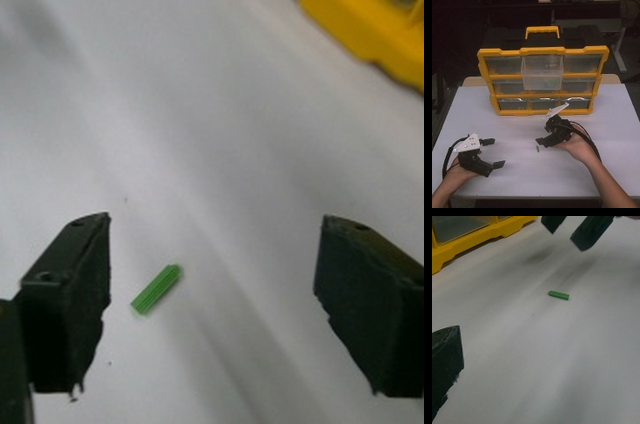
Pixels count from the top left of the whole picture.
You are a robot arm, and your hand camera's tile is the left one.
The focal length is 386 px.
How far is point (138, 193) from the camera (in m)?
0.186
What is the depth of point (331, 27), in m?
0.206
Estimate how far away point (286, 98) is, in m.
0.199
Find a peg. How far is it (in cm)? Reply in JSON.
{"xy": [156, 288], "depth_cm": 16.3}
